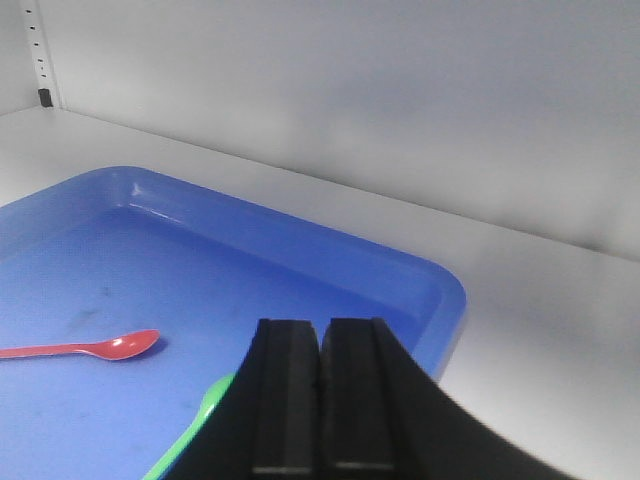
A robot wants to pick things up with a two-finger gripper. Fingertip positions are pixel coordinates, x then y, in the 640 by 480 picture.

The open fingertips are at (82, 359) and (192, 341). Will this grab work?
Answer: No

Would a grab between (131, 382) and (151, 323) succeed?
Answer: Yes

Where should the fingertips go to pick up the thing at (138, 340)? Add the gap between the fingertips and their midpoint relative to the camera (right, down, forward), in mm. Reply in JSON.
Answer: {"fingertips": [[131, 318], [133, 388]], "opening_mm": 57, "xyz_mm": [-107, 72, 283]}

